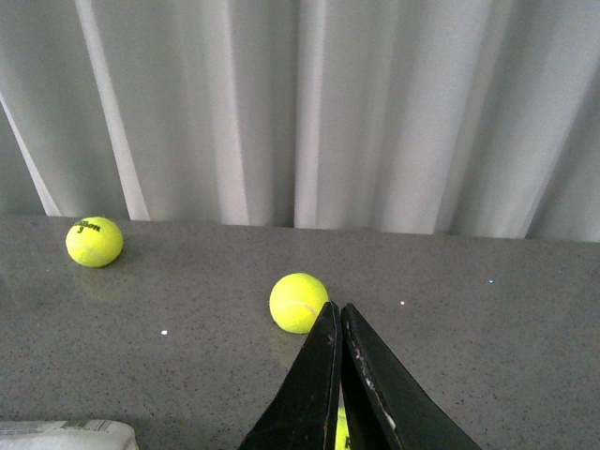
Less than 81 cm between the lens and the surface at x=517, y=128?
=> Yep
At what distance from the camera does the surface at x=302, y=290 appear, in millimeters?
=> 404 mm from the camera.
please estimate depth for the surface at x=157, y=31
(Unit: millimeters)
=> 488 mm.
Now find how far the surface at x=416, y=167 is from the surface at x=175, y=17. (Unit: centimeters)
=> Looks like 39.6 cm.
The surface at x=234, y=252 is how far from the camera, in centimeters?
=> That's 57.0 cm.
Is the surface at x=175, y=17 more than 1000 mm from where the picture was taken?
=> Nope
